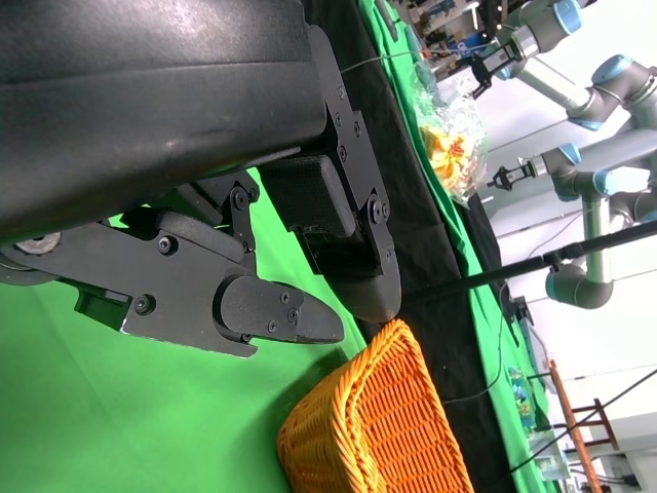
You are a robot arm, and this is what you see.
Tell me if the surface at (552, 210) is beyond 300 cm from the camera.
nope
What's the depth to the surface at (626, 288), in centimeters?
About 166.5 cm.
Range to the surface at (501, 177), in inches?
Close to 51.2 in.
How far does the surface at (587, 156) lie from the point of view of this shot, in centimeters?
It's 138.7 cm away.
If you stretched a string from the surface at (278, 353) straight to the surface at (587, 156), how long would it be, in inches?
About 56.7 in apart.
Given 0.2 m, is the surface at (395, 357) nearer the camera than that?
nope
